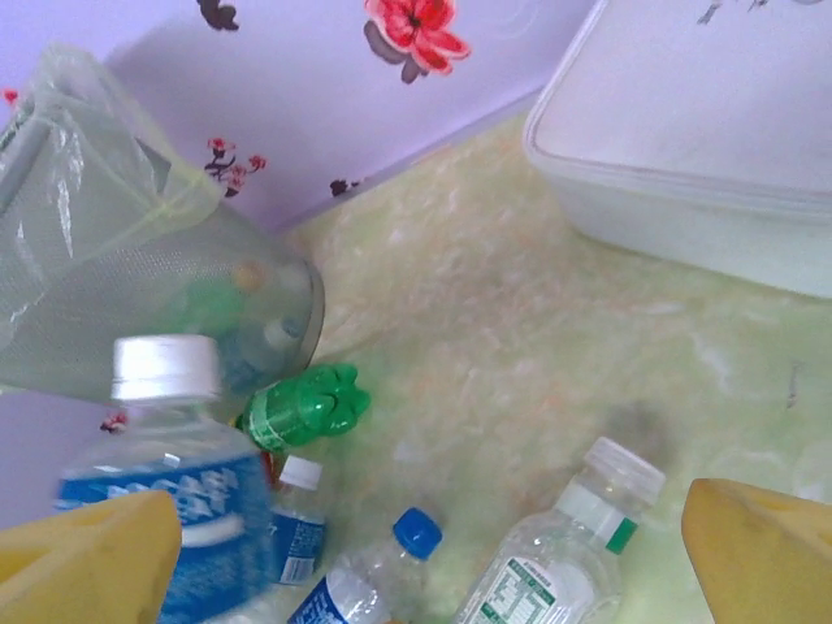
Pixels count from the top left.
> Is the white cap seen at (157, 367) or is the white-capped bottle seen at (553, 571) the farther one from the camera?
The white-capped bottle.
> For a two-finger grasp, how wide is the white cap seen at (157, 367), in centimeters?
2.1 centimeters.
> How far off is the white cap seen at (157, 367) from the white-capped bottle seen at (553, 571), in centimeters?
20.8 centimeters.
